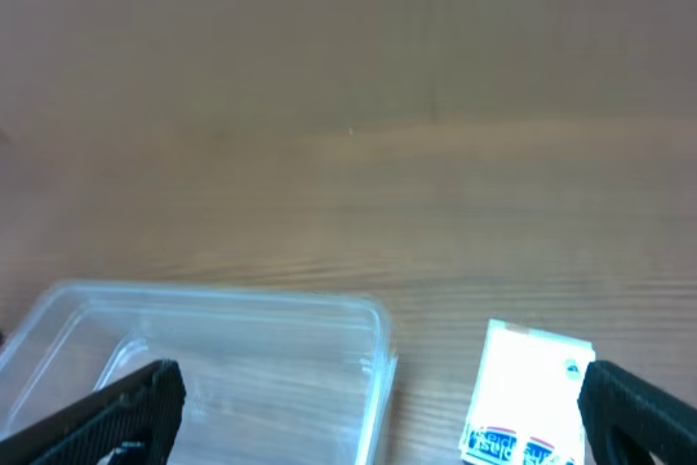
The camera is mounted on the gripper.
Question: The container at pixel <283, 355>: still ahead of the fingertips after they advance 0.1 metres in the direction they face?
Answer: Yes

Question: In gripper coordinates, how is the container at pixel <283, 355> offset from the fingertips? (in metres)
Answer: 0.092 metres left, then 0.209 metres down, then 0.248 metres forward

